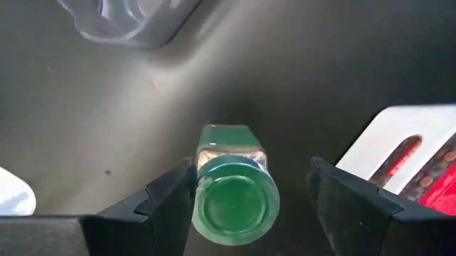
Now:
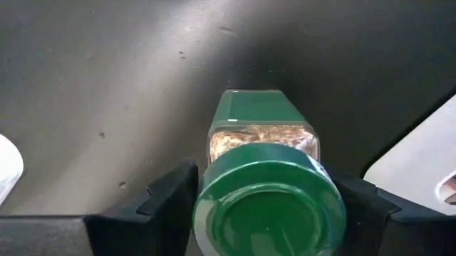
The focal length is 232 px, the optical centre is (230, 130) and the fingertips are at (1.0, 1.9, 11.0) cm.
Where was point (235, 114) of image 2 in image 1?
[214, 140]
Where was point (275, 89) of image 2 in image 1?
[242, 124]
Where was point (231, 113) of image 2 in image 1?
[211, 139]
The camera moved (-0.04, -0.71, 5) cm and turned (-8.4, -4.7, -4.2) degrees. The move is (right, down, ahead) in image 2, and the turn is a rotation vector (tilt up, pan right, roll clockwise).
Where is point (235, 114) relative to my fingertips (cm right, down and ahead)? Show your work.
Same point in image 1: (214, 140)
Lens distortion: small
With the camera's turn undone = (214, 140) rotated by (8.4, 4.7, 4.2) degrees = (234, 105)
Disparity in y = 105 - 114 = -9 px, too small to triangulate
Depth ≈ 9.7 cm
Right of the camera = (x - centre x) × depth / focal length = (235 - 230) × 9.7 / 232 = 0.2 cm
Down from the camera = (y - centre y) × depth / focal length = (114 - 130) × 9.7 / 232 = -0.7 cm
From the fingertips = (right, down, depth) - fingertips = (0.2, -0.7, 9.7) - (1.0, 1.9, 11.0) = (-0.8, -2.6, -1.3) cm
Between the fingers? no
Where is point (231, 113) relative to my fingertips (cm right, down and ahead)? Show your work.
Same point in image 1: (211, 139)
Lens distortion: small
With the camera's turn undone = (211, 139) rotated by (8.4, 4.7, 4.2) degrees = (231, 104)
Disparity in y = 104 - 113 = -9 px, too small to triangulate
Depth ≈ 10.0 cm
Right of the camera = (x - centre x) × depth / focal length = (231 - 230) × 10.0 / 232 = 0.0 cm
Down from the camera = (y - centre y) × depth / focal length = (113 - 130) × 10.0 / 232 = -0.7 cm
From the fingertips = (right, down, depth) - fingertips = (0.0, -0.7, 10.0) - (1.0, 1.9, 11.0) = (-1.0, -2.6, -1.0) cm
Between the fingers? no
